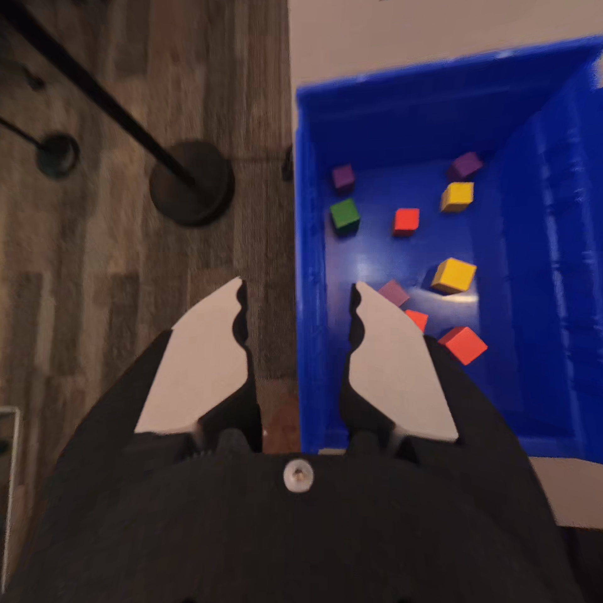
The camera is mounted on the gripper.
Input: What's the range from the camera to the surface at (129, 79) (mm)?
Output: Roughly 1285 mm from the viewpoint.
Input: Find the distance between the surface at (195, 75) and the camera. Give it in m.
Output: 1.223 m from the camera.
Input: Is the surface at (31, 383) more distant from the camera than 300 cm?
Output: no
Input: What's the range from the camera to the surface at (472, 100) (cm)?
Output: 20.7 cm, roughly.
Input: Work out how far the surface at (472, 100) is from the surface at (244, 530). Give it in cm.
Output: Around 30.1 cm, point to point.
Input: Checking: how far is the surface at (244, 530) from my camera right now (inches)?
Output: 1.7 in.
